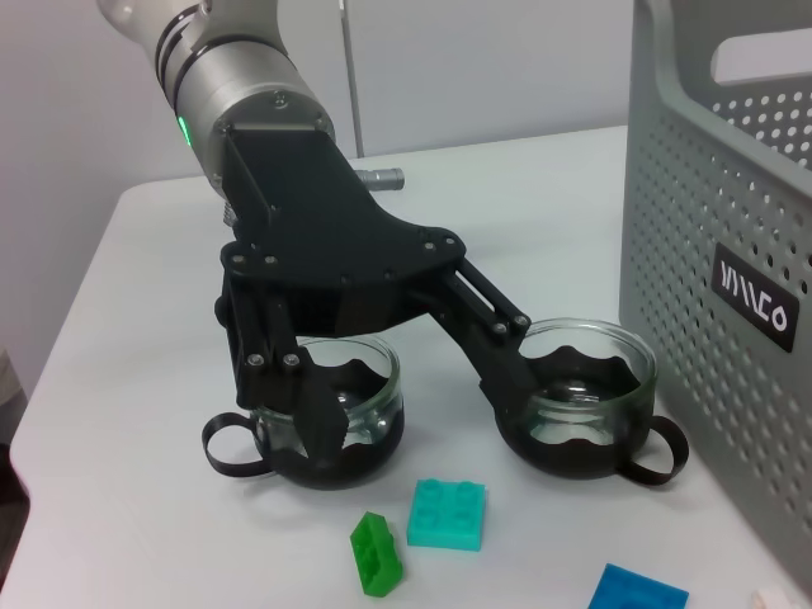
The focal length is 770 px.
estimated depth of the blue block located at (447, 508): 34.3 centimeters
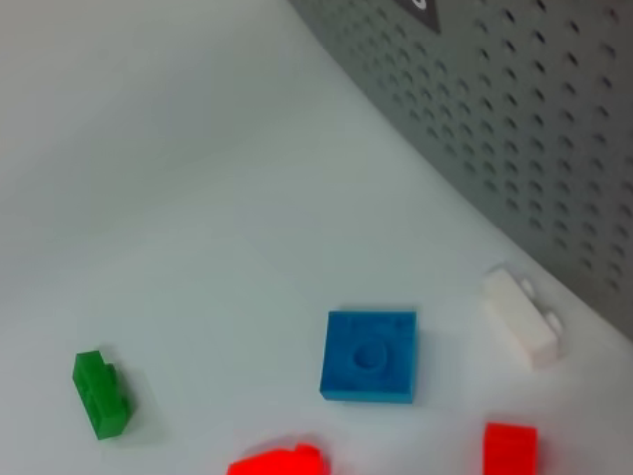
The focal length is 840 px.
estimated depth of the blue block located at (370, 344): 30.3 centimeters
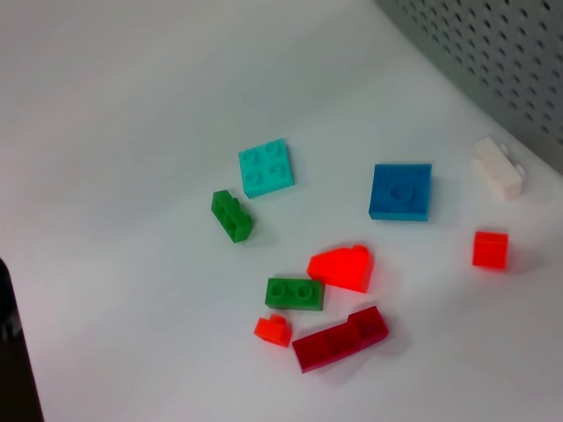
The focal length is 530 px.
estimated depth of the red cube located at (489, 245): 27.1 centimeters
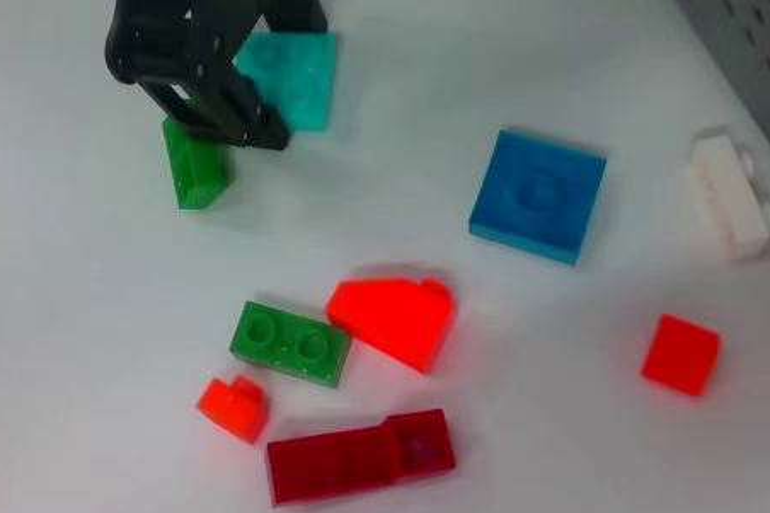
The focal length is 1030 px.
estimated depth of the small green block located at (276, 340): 29.4 centimeters
